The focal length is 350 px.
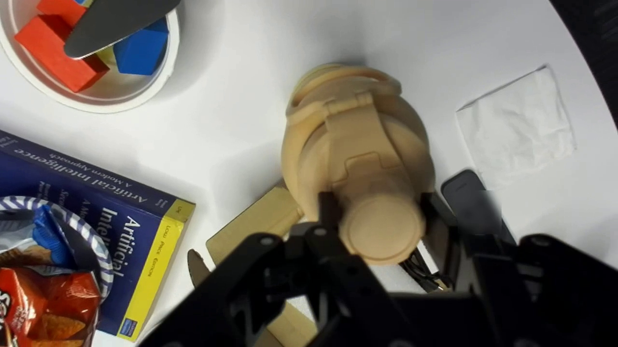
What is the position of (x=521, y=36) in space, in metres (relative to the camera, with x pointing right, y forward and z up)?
(0.219, 0.370, 0.145)

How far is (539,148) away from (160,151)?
0.436 m

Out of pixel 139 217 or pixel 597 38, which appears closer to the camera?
pixel 139 217

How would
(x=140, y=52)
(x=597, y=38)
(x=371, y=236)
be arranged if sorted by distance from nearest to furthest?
(x=371, y=236)
(x=140, y=52)
(x=597, y=38)

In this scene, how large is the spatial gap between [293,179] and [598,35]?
4.353 ft

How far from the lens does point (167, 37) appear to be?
0.314 m

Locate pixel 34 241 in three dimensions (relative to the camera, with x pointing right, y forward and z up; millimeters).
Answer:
(-257, 328, -61)

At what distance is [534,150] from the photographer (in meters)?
0.411

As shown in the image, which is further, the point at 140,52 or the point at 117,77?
the point at 117,77

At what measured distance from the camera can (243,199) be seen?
0.428m

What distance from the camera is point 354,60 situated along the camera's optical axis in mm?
374

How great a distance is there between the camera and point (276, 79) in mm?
379

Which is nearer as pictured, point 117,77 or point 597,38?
point 117,77

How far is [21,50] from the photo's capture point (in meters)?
0.309

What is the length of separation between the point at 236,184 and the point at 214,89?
111 mm

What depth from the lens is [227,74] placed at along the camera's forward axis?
14.81 inches

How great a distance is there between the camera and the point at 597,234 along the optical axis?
0.457 metres

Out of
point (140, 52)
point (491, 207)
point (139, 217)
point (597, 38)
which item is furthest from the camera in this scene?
point (597, 38)

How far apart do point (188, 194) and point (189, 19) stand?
19.4 centimetres

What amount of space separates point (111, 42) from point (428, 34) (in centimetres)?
29.7

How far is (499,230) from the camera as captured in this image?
448 millimetres

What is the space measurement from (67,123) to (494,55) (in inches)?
18.42

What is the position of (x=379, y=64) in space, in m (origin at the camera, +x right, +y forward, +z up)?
(0.072, 0.377, 0.118)
